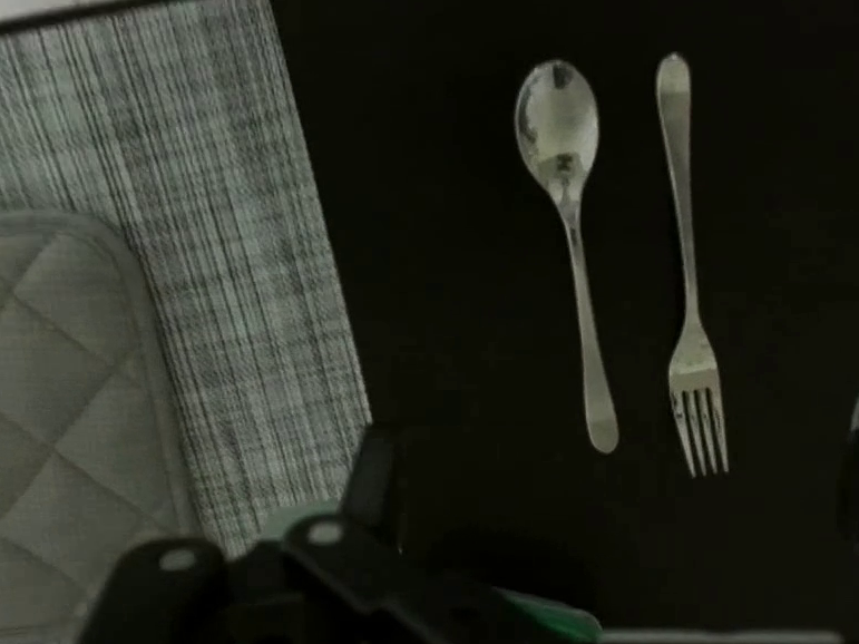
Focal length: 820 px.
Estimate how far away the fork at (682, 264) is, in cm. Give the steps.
Real size: about 18.4 cm
Opposite edges: (662, 60), (704, 474)
Apparent size = sqrt((704 - 662)^2 + (474 - 60)^2) = 416 px
Depth = focal length * real size / apparent size = 820 * 18.4 / 416 = 36.3 cm
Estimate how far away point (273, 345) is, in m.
0.368
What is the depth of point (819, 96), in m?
0.331
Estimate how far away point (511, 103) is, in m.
0.334
